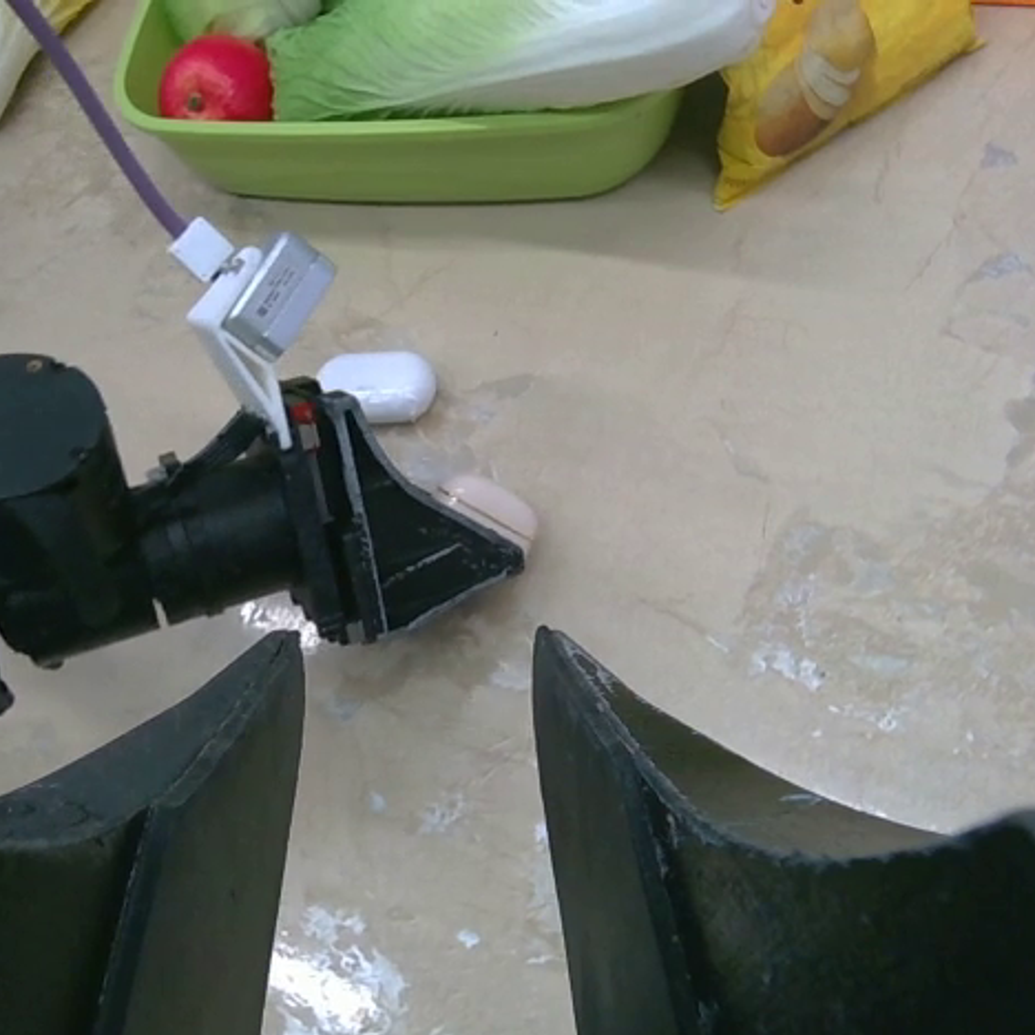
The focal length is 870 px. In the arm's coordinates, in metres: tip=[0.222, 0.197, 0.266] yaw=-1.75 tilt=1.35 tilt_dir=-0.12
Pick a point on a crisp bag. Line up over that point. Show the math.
Crisp bag: at (834, 60)
Going straight down, the gripper lands at: (579, 845)
Gap right in the picture ~ 0.164 m
Gap up in the picture ~ 0.358 m
Picture right, in the arm's axes = (cos(yaw), sin(yaw)) = (cos(-1.75), sin(-1.75)) = (-0.178, -0.984)
Picture up, in the arm's axes = (-sin(yaw), cos(yaw)) = (0.984, -0.178)
Move = gap right * picture right + gap up * picture up = 0.164 * (-0.178, -0.984) + 0.358 * (0.984, -0.178) = (0.323, -0.225) m
Goal = tip + move = (0.222, 0.197) + (0.323, -0.225) = (0.545, -0.028) m
Distance to move = sqrt(0.323**2 + (-0.225)**2) = 0.394 m
Lined up to begin with (within 0.02 m)? 0.394 >= 0.02, so no
